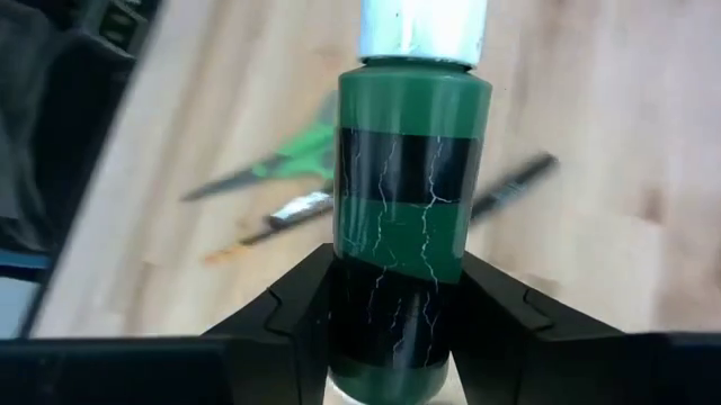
Are the camera and pixel (x=430, y=360) less than 0.16 m apart? True or false? true
Length of the straight line joining pixel (x=34, y=196) and the green paint bottle at (x=414, y=214) (metres)? Tell me briefly. Roughly 0.830 m.
depth check: pixel (x=694, y=153) vs the green paint bottle at (x=414, y=214), which is farther
Answer in a sentence. Pixel (x=694, y=153) is deeper.
Need depth of pixel (x=603, y=227) from the camera. Report lengths in metres. Tell me briefly. Roughly 0.211 m from the viewpoint.
How far away from the viewer does pixel (x=506, y=57) sit (metres)? Tell me briefly. 0.255 m, roughly.
How far is pixel (x=434, y=140) from where the picture was taken (metres)? Tell me briefly. 0.072 m from the camera.
